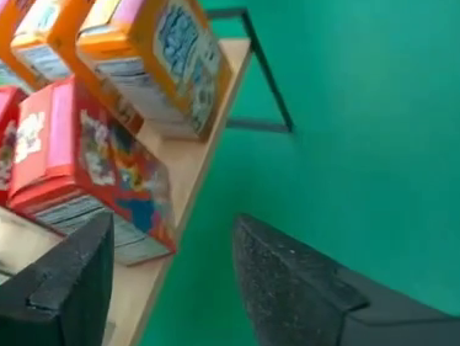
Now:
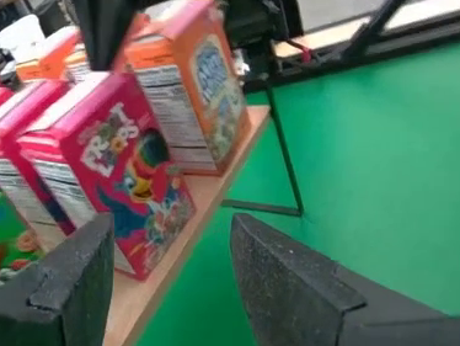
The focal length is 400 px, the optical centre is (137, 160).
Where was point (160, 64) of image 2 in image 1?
[121, 57]
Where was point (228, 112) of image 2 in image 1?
[204, 74]
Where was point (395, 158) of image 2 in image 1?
[389, 53]
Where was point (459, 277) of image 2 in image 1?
[443, 192]
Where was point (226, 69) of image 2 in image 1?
[196, 26]
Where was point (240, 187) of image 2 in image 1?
hidden
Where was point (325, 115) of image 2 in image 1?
[314, 0]
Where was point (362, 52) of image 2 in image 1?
out of view
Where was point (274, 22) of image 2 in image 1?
out of view
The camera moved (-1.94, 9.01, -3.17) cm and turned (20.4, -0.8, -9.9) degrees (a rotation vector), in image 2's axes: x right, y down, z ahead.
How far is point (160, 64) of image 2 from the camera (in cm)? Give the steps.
Same point in image 1: (121, 57)
Lens distortion: small
Without the rotation = (121, 57) rotated by (-20.4, 0.8, 9.9) degrees = (132, 200)
Disparity in y = 200 - 64 = 136 px
Pixels from centre = 200 - 160 = 40 px
Depth = (focal length · move down - pixels from centre · move ahead) / disparity = (400 · 9.01 - 40 · (-3.17)) / 136 = (3604 - (-126.8)) / 136 = 3730.8 / 136 = 27.4 cm
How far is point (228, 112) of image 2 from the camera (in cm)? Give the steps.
Same point in image 1: (204, 74)
Lens distortion: small
Without the rotation = (204, 74) rotated by (-20.4, 0.8, 9.9) degrees = (211, 231)
Disparity in y = 231 - 112 = 119 px
Pixels from centre = 231 - 160 = 71 px
Depth = (focal length · move down - pixels from centre · move ahead) / disparity = (400 · 9.01 - 71 · (-3.17)) / 119 = (3604 - (-225.07)) / 119 = 3829.07 / 119 = 32.2 cm
